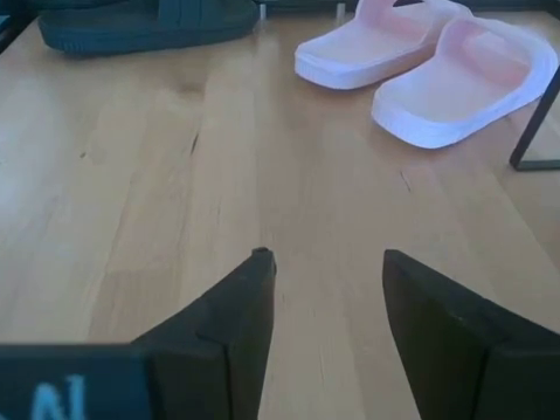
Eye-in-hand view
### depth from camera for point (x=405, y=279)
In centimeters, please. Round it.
9 cm

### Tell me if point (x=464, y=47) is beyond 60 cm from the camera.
No

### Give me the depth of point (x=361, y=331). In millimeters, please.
206 mm

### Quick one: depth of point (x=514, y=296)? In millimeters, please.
219 mm

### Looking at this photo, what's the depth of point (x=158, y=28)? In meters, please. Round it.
0.42 m

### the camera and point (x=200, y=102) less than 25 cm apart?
No

